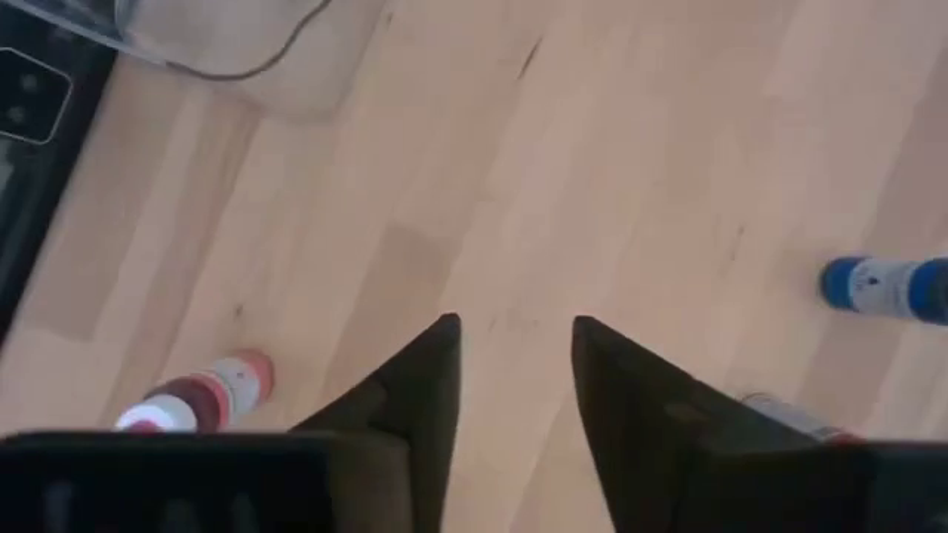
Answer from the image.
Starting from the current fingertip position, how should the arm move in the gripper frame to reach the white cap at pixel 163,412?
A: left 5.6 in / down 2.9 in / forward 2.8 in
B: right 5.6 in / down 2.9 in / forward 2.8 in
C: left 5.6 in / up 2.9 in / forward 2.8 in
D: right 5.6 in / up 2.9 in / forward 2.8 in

A: left 5.6 in / down 2.9 in / forward 2.8 in

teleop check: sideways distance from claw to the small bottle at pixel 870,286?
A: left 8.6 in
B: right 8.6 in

B: right 8.6 in

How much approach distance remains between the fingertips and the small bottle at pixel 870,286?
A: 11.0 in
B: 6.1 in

B: 6.1 in

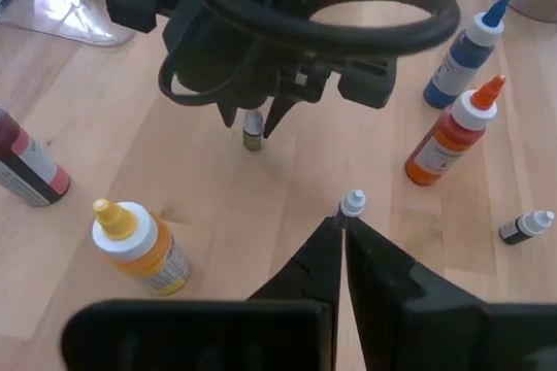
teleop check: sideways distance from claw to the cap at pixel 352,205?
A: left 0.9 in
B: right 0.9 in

B: right 0.9 in

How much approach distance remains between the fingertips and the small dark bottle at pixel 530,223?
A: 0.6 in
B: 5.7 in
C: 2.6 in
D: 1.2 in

B: 5.7 in

